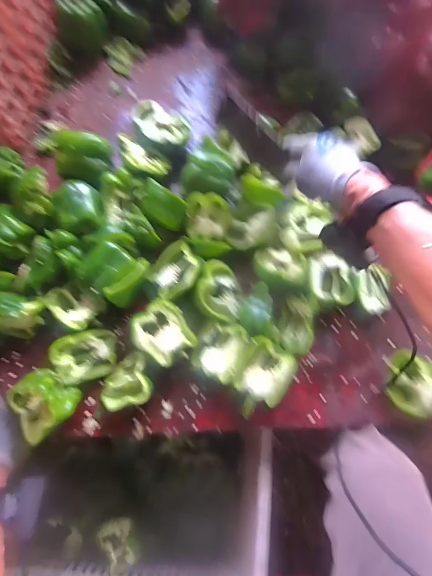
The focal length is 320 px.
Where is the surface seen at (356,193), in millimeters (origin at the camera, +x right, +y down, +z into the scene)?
(159, -108, 361)

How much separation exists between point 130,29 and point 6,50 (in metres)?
0.300

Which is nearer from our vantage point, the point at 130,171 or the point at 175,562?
the point at 130,171

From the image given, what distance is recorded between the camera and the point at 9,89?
1.970ft

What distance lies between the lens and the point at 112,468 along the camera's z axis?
2.099ft

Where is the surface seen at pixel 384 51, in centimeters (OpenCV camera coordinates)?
(32.8, -46.2, 62.2)

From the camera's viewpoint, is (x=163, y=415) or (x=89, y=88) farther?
(x=89, y=88)

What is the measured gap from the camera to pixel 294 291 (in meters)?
0.512

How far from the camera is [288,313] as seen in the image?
0.519 metres

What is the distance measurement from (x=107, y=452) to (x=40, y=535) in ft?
0.647

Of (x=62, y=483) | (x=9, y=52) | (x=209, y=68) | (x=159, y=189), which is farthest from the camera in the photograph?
(x=209, y=68)

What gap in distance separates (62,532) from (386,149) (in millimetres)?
1048

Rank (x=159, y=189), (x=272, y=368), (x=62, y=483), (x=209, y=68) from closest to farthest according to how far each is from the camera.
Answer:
1. (x=272, y=368)
2. (x=159, y=189)
3. (x=62, y=483)
4. (x=209, y=68)

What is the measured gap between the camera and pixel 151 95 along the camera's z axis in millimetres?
722

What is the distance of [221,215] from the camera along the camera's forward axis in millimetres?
549

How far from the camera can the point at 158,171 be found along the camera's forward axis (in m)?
0.572

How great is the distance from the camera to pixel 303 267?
518mm

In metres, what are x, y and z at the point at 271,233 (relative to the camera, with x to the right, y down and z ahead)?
(0.094, -0.092, 0.541)

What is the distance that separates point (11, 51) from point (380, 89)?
732 millimetres

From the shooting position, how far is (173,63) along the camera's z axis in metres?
0.773

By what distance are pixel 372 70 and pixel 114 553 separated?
1048 millimetres

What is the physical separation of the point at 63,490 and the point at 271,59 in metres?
1.020
